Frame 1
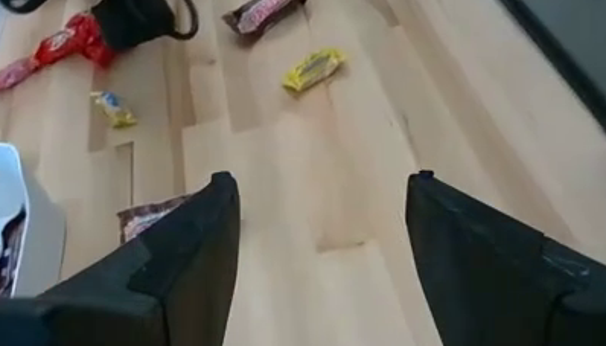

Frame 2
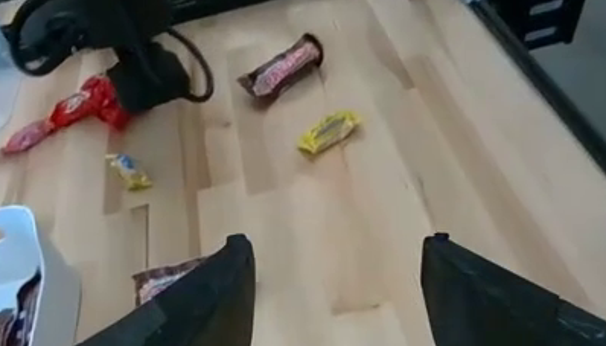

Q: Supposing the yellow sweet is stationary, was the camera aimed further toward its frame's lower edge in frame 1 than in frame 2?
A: yes
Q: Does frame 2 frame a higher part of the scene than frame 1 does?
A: yes
